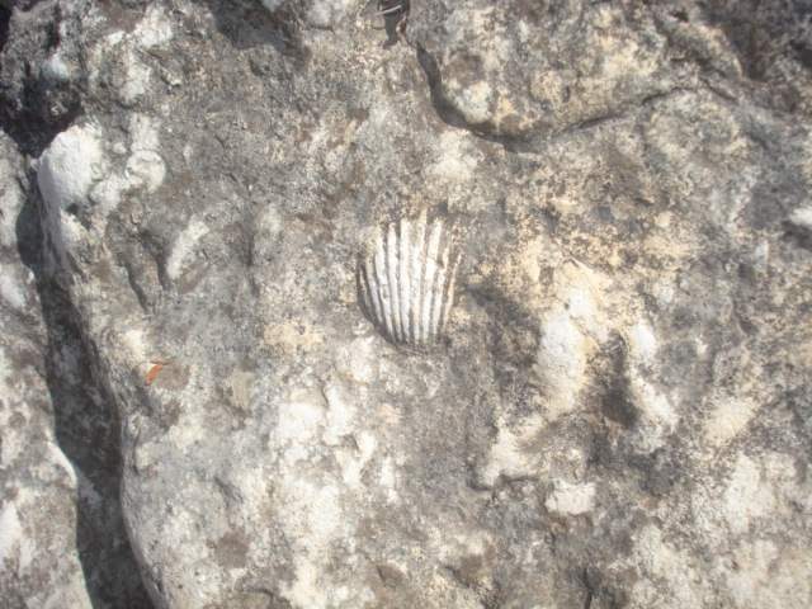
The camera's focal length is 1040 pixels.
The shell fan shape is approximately 23 mm in width.
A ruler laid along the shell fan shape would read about 32 mm.
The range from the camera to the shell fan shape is 245 mm.
